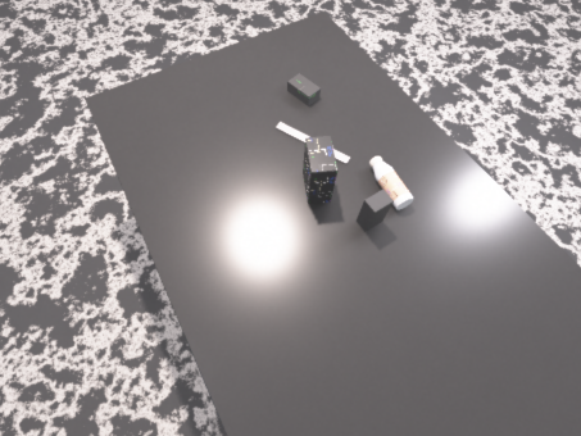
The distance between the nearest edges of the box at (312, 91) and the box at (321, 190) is 223 mm.
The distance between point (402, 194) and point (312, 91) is 389 mm.
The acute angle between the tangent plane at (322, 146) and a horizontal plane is 0 deg.
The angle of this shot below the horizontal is 62 deg.
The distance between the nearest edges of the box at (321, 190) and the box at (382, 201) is 76 mm.
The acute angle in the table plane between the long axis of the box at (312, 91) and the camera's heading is 46 deg.
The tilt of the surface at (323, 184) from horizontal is 90 deg.
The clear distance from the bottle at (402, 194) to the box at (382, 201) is 41 mm.
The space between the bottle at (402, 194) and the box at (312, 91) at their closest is 256 mm.
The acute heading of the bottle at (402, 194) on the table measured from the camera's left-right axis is 66 deg.
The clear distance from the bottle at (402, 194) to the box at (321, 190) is 111 mm.
